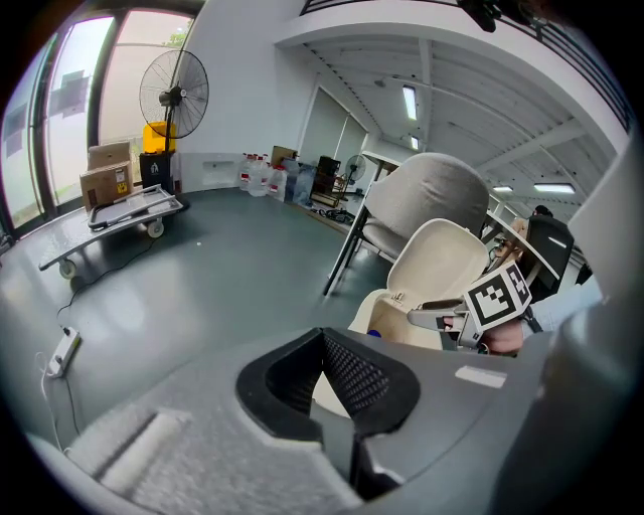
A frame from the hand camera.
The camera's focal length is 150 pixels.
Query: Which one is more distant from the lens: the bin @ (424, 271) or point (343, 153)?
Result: I think point (343, 153).
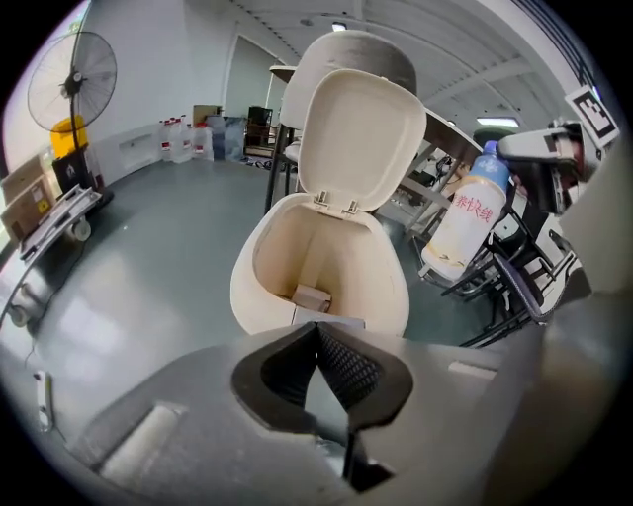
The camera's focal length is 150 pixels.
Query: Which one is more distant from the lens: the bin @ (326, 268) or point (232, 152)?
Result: I think point (232, 152).
